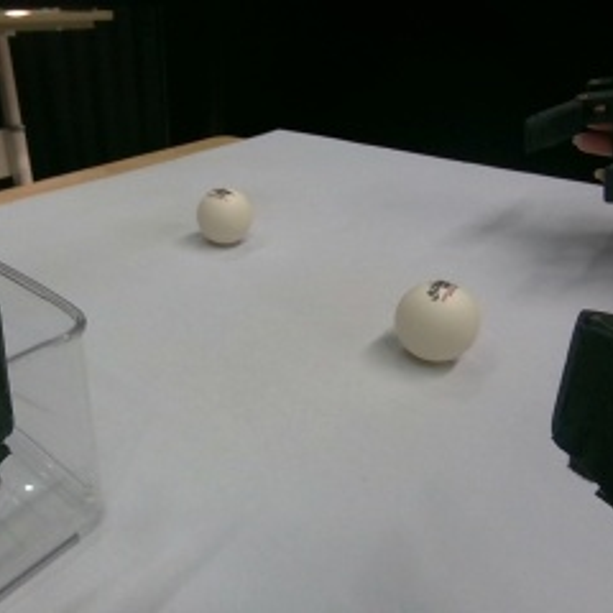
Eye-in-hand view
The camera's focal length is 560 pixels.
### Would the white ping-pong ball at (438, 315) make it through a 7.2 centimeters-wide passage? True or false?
True

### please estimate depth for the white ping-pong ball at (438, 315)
About 25.9 centimeters

